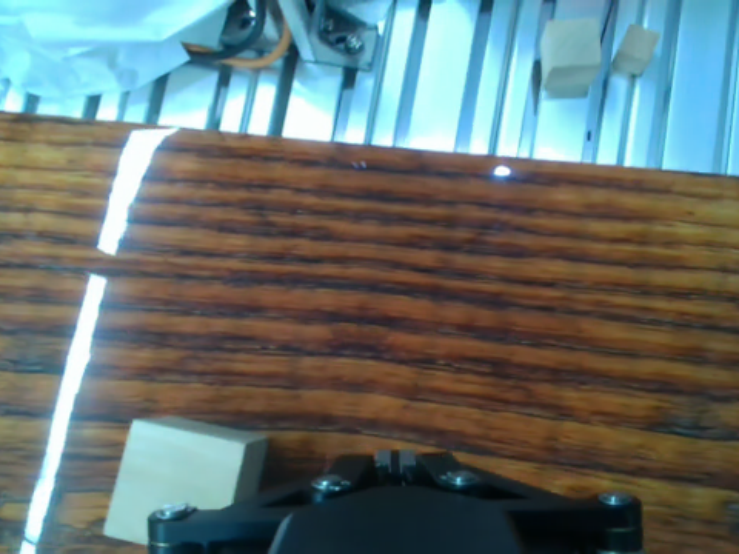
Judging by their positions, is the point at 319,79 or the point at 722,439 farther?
the point at 319,79

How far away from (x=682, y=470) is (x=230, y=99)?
357 millimetres

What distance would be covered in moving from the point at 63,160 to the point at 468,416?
299mm

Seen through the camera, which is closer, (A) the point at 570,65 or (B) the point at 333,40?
(A) the point at 570,65

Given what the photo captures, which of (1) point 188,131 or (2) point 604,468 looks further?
(1) point 188,131

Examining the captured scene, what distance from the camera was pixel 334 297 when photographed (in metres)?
0.43

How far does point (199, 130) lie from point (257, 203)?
0.203 ft

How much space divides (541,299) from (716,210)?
0.397 ft

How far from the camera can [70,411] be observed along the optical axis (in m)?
0.43

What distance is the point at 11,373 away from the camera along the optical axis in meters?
0.43

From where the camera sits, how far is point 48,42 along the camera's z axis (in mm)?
400

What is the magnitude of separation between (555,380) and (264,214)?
0.20 m

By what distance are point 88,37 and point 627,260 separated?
0.34 meters

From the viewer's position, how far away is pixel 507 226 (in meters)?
0.42

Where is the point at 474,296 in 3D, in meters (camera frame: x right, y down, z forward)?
(0.064, 0.012, 0.420)

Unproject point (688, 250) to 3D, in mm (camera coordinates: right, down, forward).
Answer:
(194, -16, 413)

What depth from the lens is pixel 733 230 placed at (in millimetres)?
413

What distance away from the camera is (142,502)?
1.174ft

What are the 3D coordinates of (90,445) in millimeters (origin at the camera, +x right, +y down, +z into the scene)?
(-165, 100, 424)

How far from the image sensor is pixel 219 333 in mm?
429

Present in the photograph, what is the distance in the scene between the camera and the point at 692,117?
0.43m
